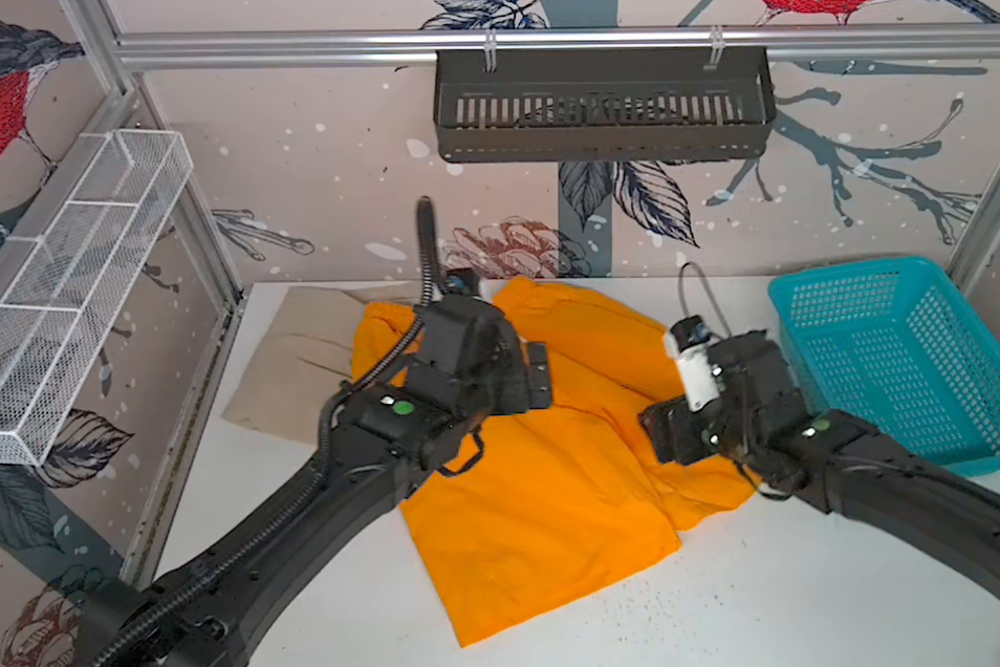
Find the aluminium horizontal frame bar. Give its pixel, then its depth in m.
(899, 45), 0.952 m
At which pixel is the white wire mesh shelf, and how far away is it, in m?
(3, 402), 0.706 m
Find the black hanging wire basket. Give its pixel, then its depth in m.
(715, 101), 0.953 m
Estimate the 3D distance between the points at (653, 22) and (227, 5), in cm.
51.9
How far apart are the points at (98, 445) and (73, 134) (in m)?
0.373
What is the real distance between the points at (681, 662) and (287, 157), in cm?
84.8
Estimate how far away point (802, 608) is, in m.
0.886
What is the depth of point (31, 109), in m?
0.830
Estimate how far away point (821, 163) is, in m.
1.106
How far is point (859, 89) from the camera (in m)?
1.017
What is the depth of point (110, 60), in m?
0.935
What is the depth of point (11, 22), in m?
0.793
